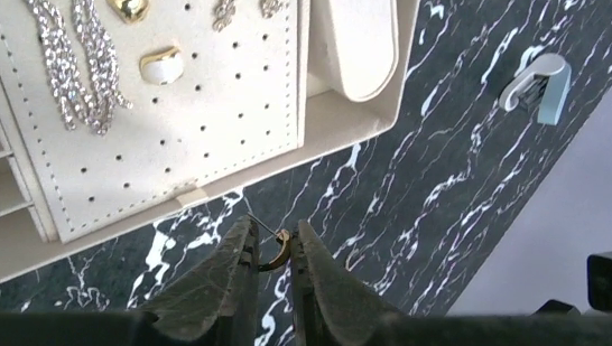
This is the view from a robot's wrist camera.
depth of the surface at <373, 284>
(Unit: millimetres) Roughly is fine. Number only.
522
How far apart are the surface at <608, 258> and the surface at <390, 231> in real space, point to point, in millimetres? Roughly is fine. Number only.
183
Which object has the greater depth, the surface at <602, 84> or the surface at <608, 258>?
surface at <602, 84>
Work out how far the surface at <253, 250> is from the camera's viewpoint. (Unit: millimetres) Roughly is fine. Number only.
119
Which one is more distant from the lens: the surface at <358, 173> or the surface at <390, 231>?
surface at <390, 231>
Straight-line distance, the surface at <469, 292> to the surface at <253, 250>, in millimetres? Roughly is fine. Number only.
684
